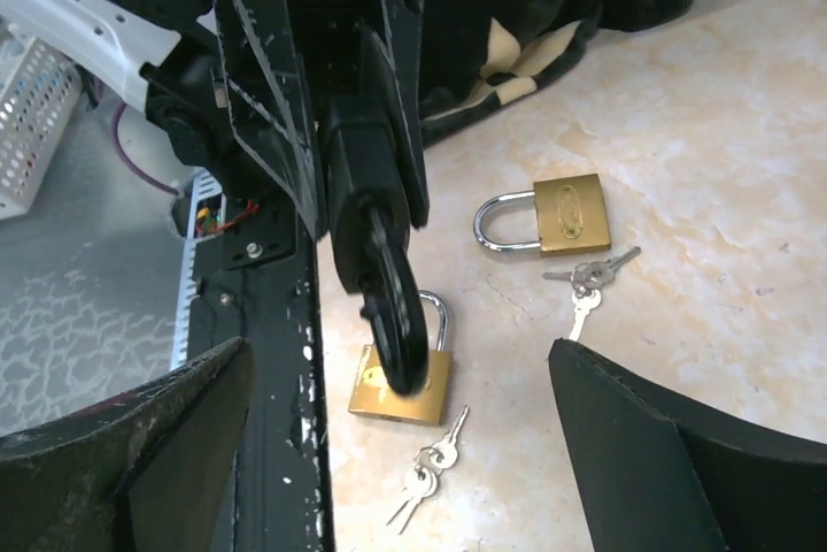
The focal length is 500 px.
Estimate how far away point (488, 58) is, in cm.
43.9
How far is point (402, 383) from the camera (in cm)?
13.3
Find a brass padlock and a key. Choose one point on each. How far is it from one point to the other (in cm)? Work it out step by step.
Brass padlock: at (570, 200), depth ≈ 37.8 cm
Key: at (420, 483), depth ≈ 31.9 cm
Offset across the image ≈ 22.3 cm
Depth offset = 37.8 - 31.9 = 5.9 cm
Total distance = √(offset across the image² + depth offset²) = √(22.3² + 5.9²) = 23.1 cm
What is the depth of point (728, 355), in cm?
31.0
